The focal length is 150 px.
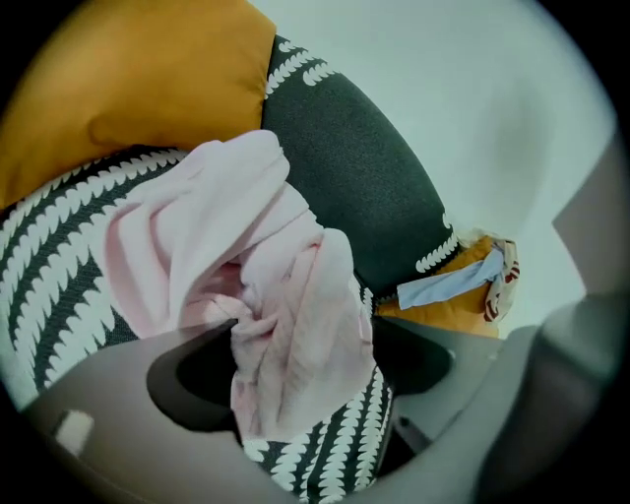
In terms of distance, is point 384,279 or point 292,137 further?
point 384,279

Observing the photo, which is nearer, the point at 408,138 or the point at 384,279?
the point at 408,138

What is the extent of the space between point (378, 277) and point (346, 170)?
0.966ft

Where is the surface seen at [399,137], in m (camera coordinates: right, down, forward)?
(0.181, -0.245, 0.247)

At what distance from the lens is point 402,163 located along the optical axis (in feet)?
0.875

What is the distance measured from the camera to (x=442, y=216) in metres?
0.295

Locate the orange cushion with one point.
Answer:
[128, 88]

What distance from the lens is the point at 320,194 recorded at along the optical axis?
0.328 m

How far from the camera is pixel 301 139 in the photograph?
273 mm

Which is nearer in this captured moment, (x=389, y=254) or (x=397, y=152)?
(x=397, y=152)

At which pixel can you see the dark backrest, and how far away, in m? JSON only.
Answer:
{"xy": [363, 167], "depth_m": 0.284}

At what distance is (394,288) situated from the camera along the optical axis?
16.22 inches

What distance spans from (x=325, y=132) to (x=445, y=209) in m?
0.332

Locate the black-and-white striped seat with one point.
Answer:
(48, 282)

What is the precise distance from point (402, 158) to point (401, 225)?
0.502 feet

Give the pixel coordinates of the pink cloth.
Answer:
[246,265]

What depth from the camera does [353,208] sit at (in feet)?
1.079

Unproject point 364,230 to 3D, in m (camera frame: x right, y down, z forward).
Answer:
(0.122, -0.050, 0.348)

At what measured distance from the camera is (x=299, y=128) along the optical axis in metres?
0.262

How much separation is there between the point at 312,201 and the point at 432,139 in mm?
336

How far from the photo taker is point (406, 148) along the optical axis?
0.253 metres
